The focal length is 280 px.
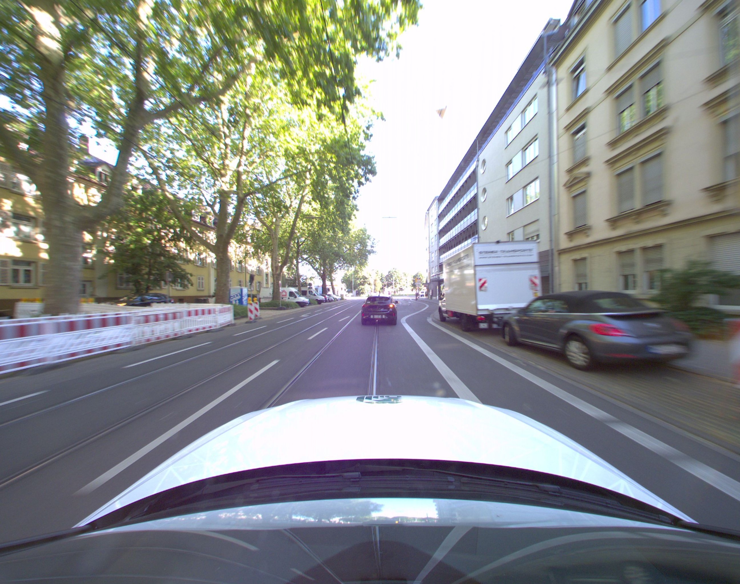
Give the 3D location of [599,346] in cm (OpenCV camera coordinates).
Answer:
(396, 98, 489)

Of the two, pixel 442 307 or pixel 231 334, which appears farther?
pixel 442 307

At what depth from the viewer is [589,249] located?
13744 mm

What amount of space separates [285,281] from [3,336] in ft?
202

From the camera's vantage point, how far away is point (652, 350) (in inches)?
180

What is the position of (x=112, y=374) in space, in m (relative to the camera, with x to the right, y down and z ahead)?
(-5.22, 1.66, 5.50)

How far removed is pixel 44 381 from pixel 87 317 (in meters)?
3.89

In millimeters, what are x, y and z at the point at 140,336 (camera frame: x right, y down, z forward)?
(-7203, 1385, 8484)

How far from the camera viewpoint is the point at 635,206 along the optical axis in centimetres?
1135

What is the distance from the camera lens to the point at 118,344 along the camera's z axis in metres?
7.81

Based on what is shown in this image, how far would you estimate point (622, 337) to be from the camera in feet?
15.4

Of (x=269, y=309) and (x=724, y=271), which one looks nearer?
(x=724, y=271)

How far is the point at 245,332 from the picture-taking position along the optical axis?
442 inches

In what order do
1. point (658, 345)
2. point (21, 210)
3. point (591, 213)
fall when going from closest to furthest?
1. point (658, 345)
2. point (591, 213)
3. point (21, 210)

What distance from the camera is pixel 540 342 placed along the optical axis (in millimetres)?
6441

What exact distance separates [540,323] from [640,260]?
8.45m

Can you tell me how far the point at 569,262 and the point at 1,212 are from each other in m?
33.2

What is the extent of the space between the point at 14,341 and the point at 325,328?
28.0 feet

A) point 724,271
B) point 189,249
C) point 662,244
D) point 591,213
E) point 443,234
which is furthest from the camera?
point 443,234

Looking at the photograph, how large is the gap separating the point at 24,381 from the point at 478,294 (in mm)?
11131

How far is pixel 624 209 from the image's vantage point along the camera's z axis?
39.1 feet

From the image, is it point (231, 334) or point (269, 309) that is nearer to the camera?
point (231, 334)

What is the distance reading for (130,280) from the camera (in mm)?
22086
